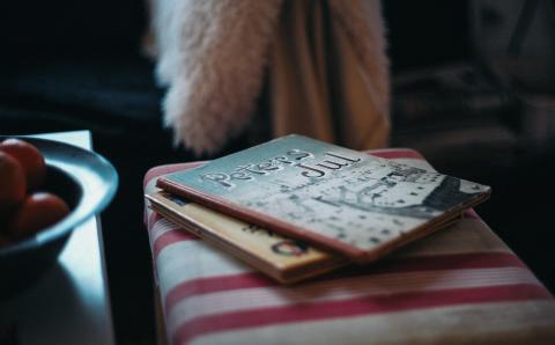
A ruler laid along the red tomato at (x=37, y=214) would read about 2 inches.
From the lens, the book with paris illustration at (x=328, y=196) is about 40 inches away.
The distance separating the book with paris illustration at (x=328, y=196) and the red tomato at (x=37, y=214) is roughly 12 inches.
